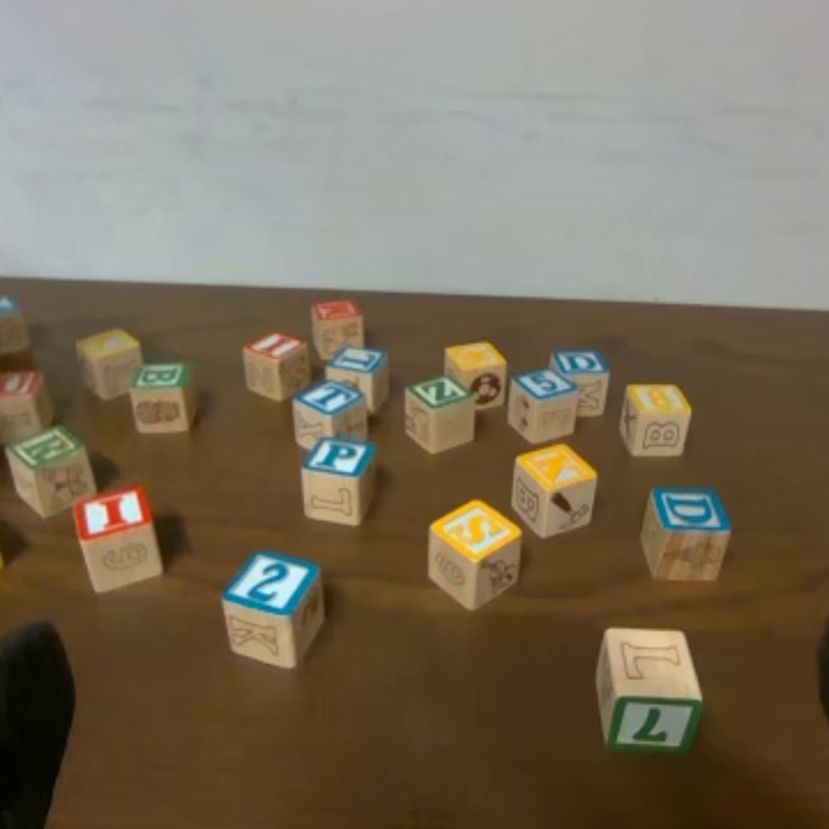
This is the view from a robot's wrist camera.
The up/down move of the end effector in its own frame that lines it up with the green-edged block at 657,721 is 5.2 in down.
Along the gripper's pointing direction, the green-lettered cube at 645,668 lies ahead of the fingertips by 4.9 in.
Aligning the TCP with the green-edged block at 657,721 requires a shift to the right.
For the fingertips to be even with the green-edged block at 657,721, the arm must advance 4.6 in.
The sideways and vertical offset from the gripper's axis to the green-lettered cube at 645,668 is 2.8 in right and 4.5 in down.
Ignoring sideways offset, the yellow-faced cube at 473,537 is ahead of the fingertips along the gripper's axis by 7.5 in.
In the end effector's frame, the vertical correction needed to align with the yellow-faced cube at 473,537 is 4.2 in down.
